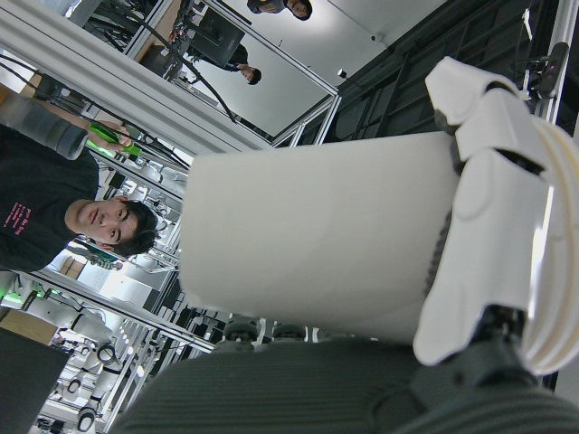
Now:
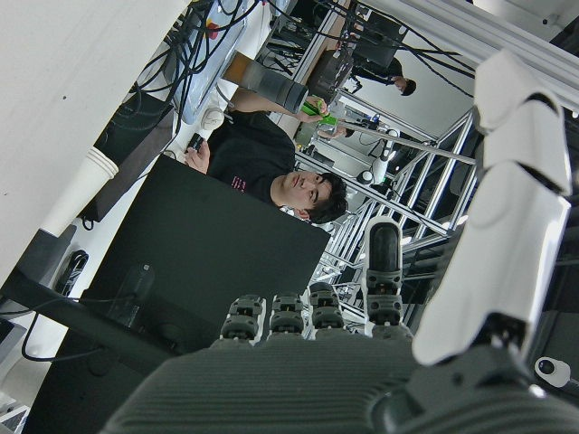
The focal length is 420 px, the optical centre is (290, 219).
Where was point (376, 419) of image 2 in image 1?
on the gripper
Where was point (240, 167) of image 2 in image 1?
[23, 192]
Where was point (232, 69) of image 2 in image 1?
out of view
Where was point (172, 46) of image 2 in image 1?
out of view
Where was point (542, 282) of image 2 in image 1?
on the gripper
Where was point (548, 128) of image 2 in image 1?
moved
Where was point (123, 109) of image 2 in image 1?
out of view
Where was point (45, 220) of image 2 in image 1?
out of view
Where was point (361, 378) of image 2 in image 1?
on the gripper
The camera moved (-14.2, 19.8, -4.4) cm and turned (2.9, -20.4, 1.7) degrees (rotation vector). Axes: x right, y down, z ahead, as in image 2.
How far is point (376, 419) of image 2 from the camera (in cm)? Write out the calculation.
Same point in image 1: it moves with the camera, so can't triangulate
Depth by eye: about 8.0 cm
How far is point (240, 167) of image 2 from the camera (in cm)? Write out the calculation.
Same point in image 1: (23, 192)
Lens distortion: small
With the camera's turn undone = (23, 192) rotated by (-2.9, 20.4, -1.7) degrees = (200, 221)
Disparity in y = 221 - 167 = 54 px
Pixels from centre = 221 - 219 = 2 px
Depth = (focal length * move down - pixels from centre * move ahead) / disparity = (420 * 19.8 - 2 * (-4.4)) / 54 = (8316 - (-8.8)) / 54 = 8324.8 / 54 = 154.2 cm
